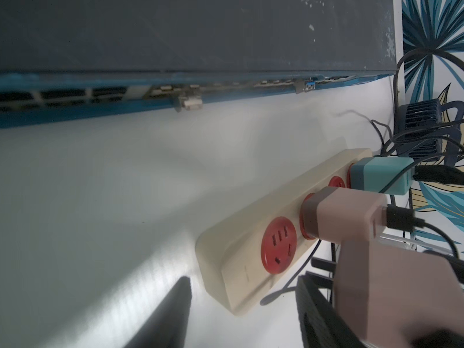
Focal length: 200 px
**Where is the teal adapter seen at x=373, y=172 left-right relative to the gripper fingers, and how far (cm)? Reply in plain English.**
Measured left/right from the fingertips, the teal adapter seen at x=373, y=172 sits 12 cm right.

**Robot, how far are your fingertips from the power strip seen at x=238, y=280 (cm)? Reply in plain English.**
The distance from the fingertips to the power strip seen at x=238, y=280 is 2 cm.

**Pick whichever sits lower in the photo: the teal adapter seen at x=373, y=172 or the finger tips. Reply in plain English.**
The finger tips are lower in the photo.

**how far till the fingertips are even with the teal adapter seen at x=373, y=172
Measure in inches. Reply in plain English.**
The gripper's remaining advance to be level with the teal adapter seen at x=373, y=172 is 4 in.

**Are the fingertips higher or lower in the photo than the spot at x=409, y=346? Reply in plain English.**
The fingertips are higher in the photo.

